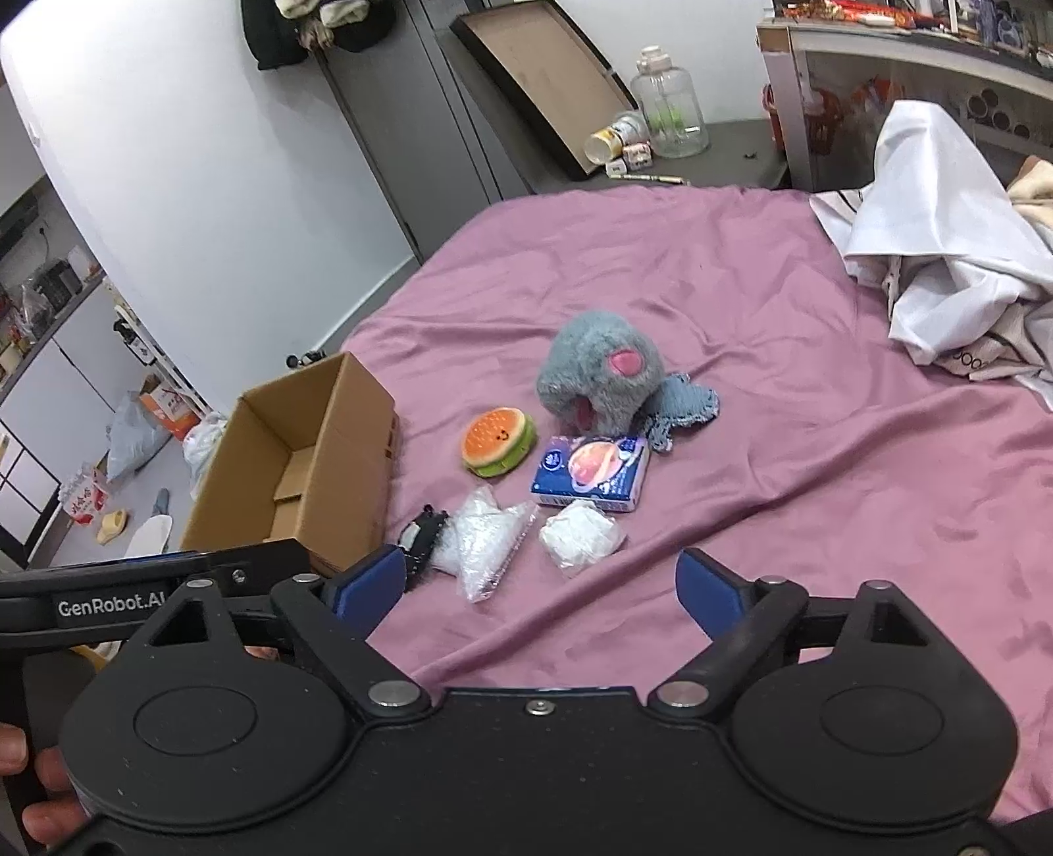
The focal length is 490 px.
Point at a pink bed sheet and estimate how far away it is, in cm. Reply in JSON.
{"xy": [846, 465], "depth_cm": 26.3}
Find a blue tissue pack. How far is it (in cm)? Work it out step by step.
Location: (605, 471)
Endpoints: (539, 465), (643, 475)
Size in pixels = √((643 − 539)² + (475 − 465)²) = 104 px
Real size ≈ 7.1 cm
Distance from the camera = focal length × real size ÷ size in pixels = 490 × 7.1 ÷ 104 = 33.5 cm
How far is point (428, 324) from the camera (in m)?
0.531
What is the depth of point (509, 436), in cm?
36.2
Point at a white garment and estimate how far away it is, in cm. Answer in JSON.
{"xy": [938, 236], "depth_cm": 26.6}
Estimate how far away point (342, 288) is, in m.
1.528
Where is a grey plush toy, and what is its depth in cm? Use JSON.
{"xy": [601, 369], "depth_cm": 29.8}
